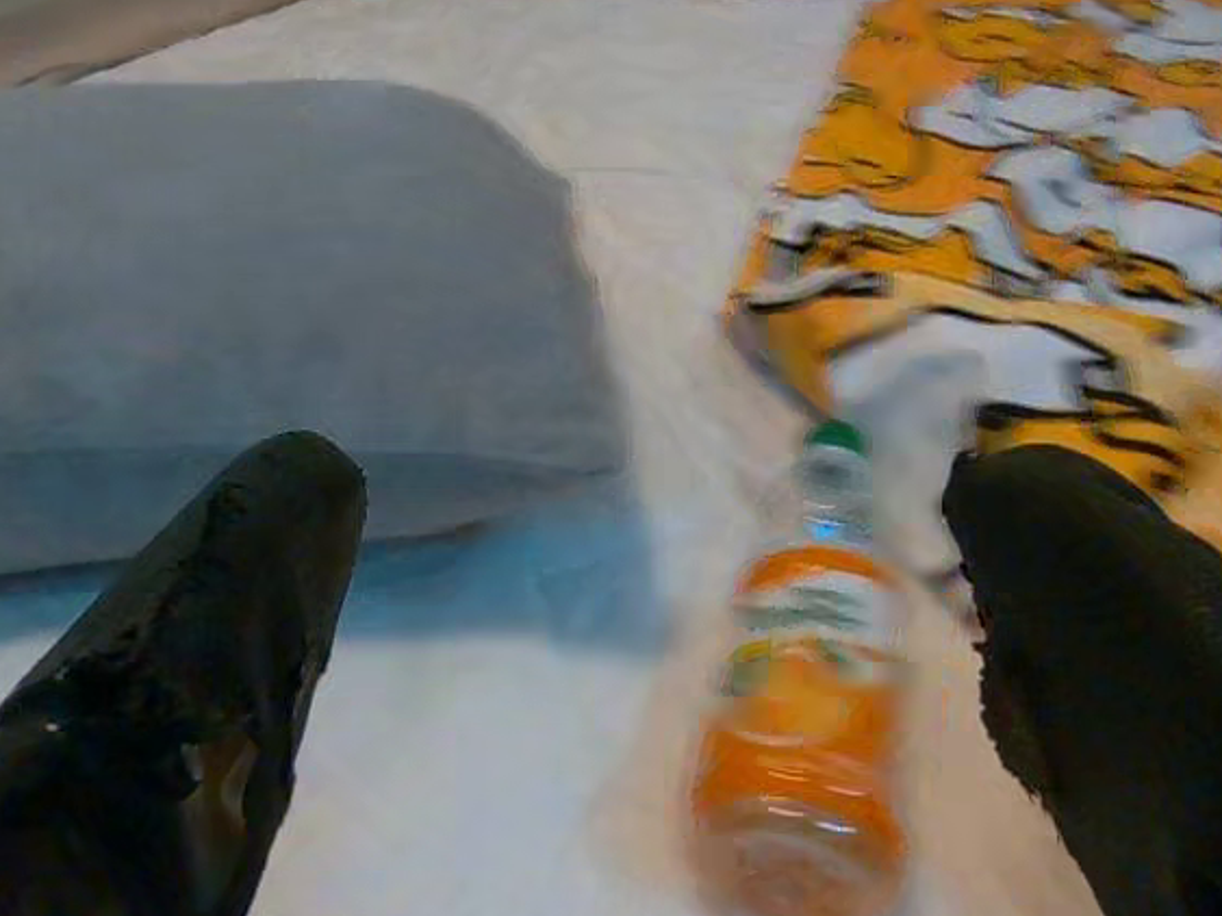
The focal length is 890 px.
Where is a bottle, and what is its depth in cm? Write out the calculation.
Position in the image: (812, 734)
Opposite edges: (720, 680), (898, 673)
Apparent size = sqrt((898 - 720)**2 + (680 - 673)**2) = 178 px
Actual size ~ 5.1 cm
Depth = focal length * actual size / apparent size = 890 * 5.1 / 178 = 25.5 cm
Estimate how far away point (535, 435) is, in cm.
26.9
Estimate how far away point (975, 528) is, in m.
0.097
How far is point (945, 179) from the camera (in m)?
0.589
